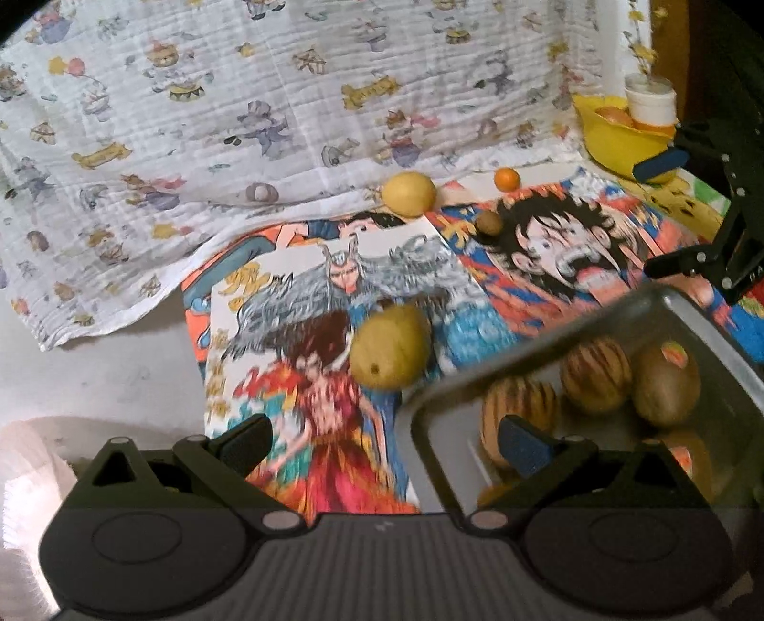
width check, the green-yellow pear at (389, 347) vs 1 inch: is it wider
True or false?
true
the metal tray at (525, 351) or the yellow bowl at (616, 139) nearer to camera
the metal tray
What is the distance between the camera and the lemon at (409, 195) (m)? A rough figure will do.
approximately 0.38 meters
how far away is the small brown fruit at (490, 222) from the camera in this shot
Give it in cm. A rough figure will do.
approximately 35 centimeters
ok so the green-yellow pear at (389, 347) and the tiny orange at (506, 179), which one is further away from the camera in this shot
the tiny orange
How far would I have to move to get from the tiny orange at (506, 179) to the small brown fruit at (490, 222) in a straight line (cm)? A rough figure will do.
approximately 11 centimeters
